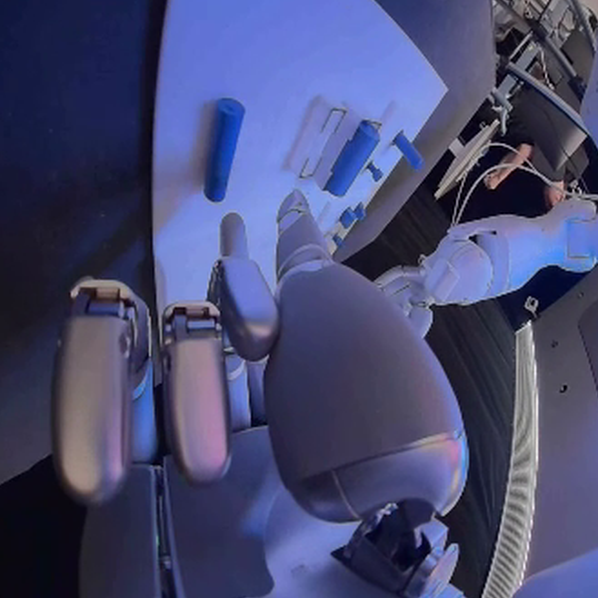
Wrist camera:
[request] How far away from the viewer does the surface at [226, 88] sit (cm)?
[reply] 10.1 cm
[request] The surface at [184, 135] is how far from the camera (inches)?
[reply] 4.1 in
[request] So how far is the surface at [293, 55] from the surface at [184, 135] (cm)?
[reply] 7.1 cm
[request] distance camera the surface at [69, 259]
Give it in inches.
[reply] 4.1 in
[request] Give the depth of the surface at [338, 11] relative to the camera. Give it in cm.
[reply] 10.2 cm
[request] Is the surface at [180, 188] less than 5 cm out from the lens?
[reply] No
